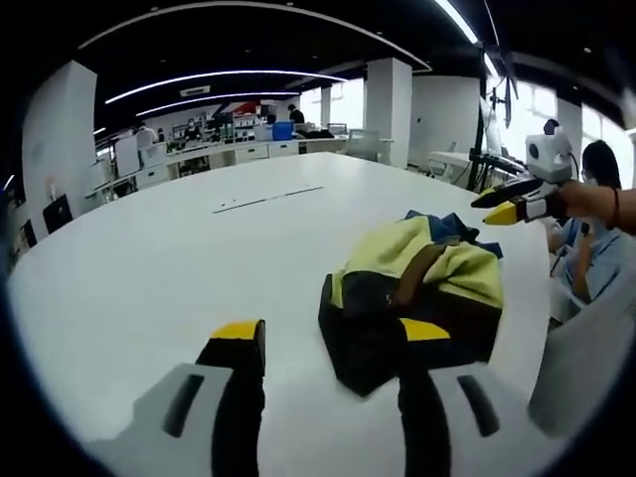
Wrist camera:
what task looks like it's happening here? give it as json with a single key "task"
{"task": "handling a crumpled piece of fabric on a table with grippers"}
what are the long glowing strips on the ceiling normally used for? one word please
lighting
Depth-wise, point (164, 230) or the spot near (268, 197): which comes first?
Point (164, 230).
Say which is more distant from the camera: point (394, 146) or point (363, 148).
Point (394, 146).
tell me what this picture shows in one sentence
a fisheye view from a gripper with yellow-tipped fingers over a white table with a crumpled yellow, black and blue cloth item on it, with another handheld gripper at the right and an office-like room behind.
